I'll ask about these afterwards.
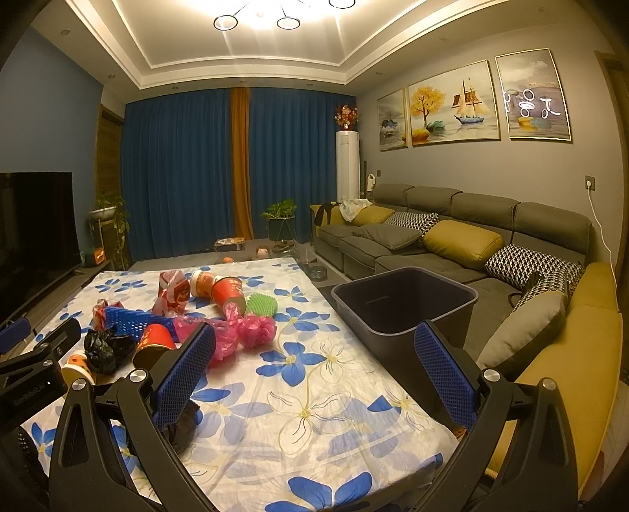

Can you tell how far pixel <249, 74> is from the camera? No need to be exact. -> 2.5 m
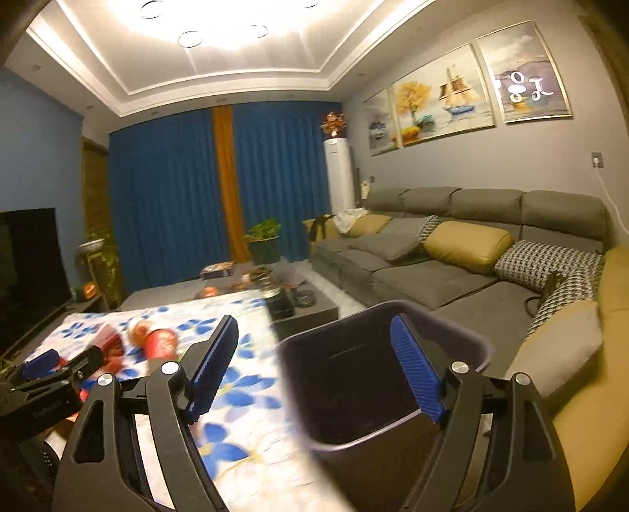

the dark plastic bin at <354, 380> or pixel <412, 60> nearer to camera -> The dark plastic bin at <354, 380>
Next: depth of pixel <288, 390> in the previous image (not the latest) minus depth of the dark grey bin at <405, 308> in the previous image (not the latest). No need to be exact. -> -0.3 m
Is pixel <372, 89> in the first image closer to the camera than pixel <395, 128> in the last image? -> No
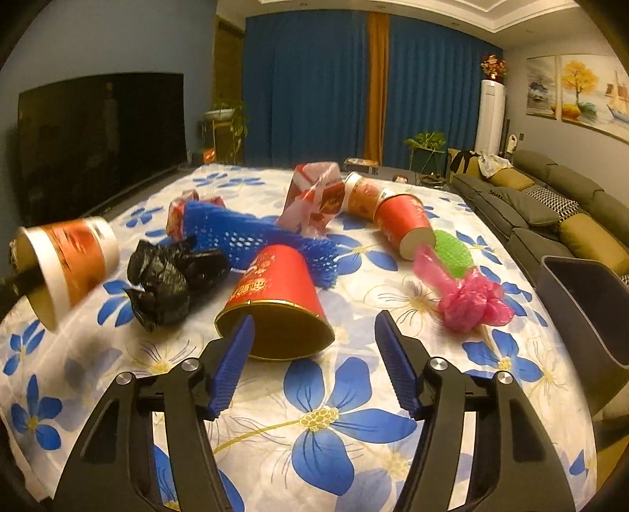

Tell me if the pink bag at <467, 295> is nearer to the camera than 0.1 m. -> No
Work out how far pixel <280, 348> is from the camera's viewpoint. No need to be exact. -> 0.2 m
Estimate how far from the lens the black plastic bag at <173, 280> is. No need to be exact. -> 0.2 m
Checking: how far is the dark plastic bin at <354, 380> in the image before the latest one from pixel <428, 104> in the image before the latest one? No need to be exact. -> 2.5 m
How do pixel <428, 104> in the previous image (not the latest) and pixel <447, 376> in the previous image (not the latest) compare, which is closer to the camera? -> Pixel <447, 376> in the previous image (not the latest)
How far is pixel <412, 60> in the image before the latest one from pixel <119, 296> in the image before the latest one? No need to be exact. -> 4.2 m
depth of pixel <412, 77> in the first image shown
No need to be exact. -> 2.1 m
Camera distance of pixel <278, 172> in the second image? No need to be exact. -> 3.4 m
